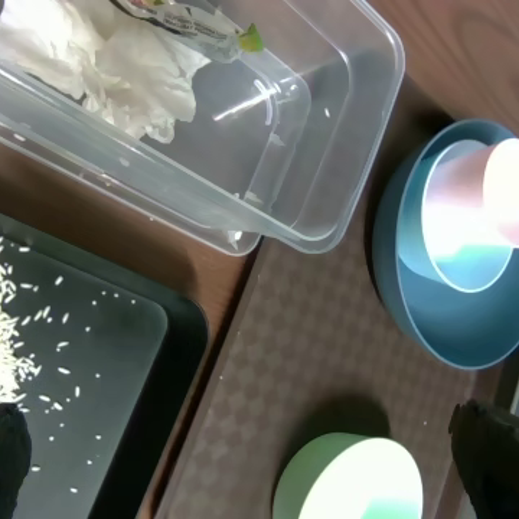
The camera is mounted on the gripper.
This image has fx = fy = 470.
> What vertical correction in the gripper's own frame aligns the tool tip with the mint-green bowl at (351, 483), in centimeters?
25.4 centimeters down
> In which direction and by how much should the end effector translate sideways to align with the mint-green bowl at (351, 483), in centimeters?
9.2 centimeters right
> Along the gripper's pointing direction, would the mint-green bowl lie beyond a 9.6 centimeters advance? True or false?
True
